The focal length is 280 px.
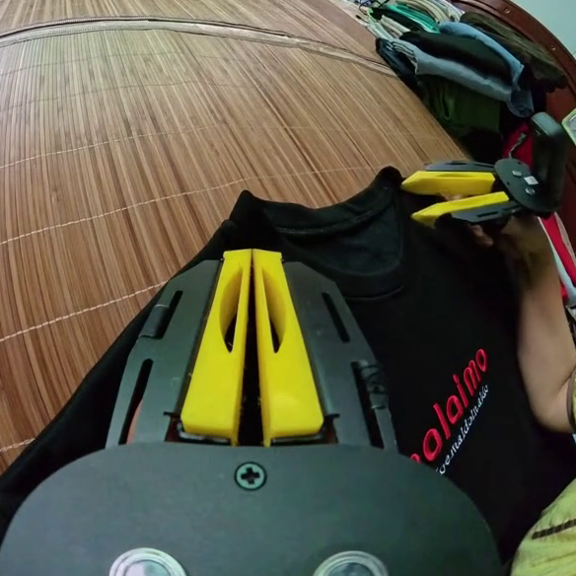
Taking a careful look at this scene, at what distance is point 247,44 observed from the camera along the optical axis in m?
0.380

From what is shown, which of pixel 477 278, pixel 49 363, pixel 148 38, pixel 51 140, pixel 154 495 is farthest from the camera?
pixel 477 278

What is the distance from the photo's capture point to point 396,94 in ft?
2.072

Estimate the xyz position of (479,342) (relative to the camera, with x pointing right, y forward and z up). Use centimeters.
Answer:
(28.8, 36.5, -8.6)

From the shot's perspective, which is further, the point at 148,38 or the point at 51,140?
the point at 148,38

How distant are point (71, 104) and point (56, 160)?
0.085m

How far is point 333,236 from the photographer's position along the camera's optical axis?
0.927 ft

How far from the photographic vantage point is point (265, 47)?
15.93 inches

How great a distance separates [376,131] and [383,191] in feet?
0.597

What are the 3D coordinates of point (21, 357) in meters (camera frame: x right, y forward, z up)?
(-0.174, 0.129, -0.052)

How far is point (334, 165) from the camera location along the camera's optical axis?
35.1 cm

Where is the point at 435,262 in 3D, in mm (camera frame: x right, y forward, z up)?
(210, 369, 31)

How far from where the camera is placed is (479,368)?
1.138ft

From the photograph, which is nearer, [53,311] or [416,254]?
[53,311]

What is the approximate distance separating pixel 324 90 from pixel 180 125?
0.322m

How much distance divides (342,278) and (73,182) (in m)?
0.259

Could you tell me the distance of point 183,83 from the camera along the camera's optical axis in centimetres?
27.1

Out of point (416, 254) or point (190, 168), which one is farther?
point (416, 254)

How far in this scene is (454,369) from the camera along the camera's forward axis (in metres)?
0.313

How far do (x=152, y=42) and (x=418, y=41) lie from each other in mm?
823

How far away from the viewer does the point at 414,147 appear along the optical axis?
0.526 metres

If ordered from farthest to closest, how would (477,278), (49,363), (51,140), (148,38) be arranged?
(477,278) → (148,38) → (51,140) → (49,363)

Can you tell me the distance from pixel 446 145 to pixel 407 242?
552 mm
